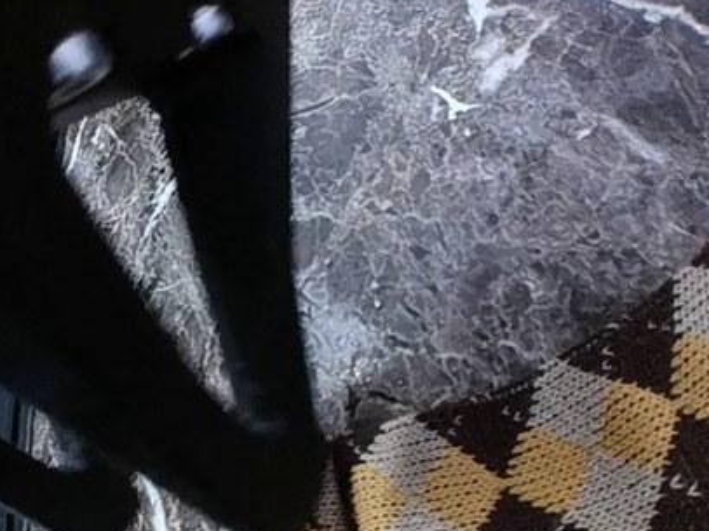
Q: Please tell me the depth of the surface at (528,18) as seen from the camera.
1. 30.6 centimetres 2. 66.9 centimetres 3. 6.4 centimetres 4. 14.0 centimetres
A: 4
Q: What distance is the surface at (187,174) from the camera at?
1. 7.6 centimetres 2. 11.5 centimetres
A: 1
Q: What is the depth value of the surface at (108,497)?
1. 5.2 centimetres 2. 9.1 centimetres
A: 2
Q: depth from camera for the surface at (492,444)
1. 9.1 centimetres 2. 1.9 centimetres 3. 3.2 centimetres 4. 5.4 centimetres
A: 1
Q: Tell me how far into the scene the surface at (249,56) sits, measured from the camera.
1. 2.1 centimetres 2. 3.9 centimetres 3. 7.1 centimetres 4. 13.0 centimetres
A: 3
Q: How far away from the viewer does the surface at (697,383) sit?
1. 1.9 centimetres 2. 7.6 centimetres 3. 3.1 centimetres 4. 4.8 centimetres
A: 2
